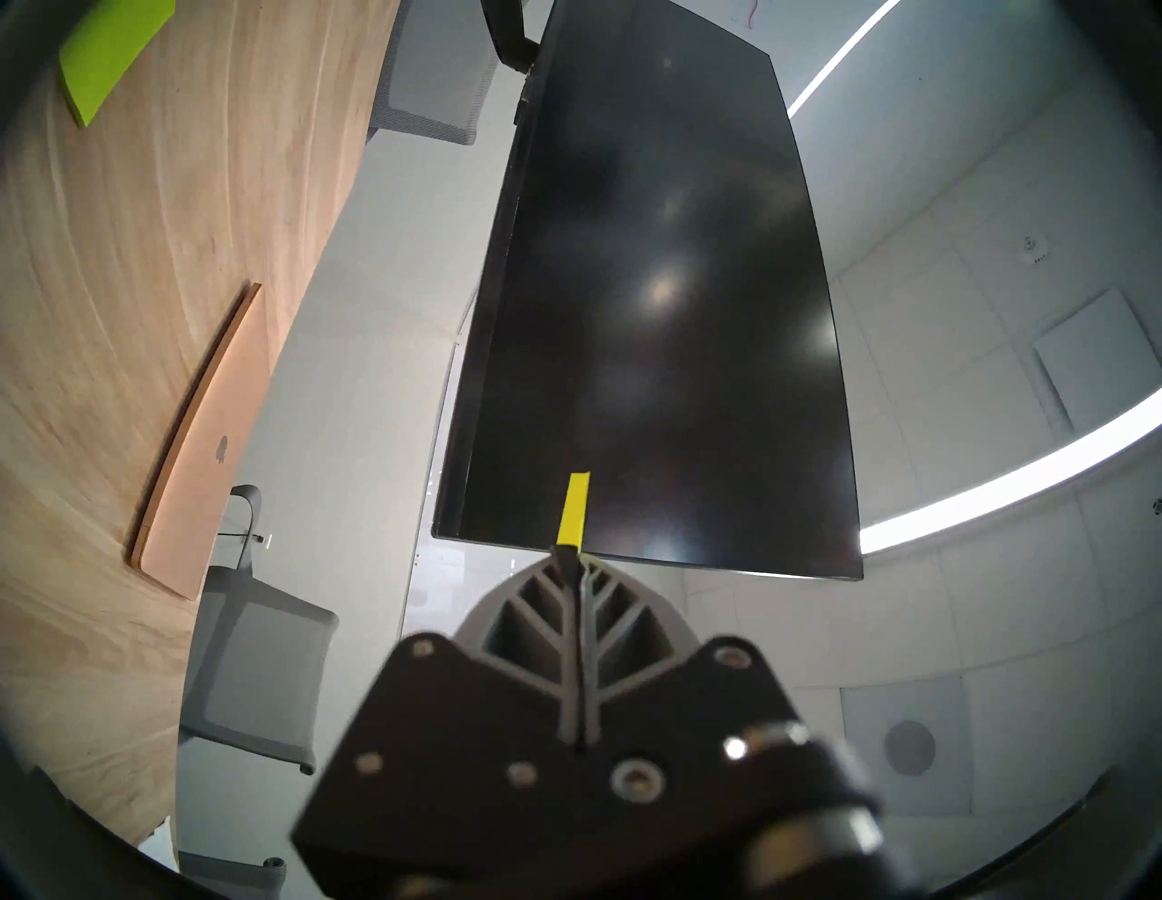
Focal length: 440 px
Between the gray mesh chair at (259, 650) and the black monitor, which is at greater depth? gray mesh chair
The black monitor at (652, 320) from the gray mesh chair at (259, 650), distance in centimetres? 113.9
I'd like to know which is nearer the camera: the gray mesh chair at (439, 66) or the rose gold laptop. rose gold laptop
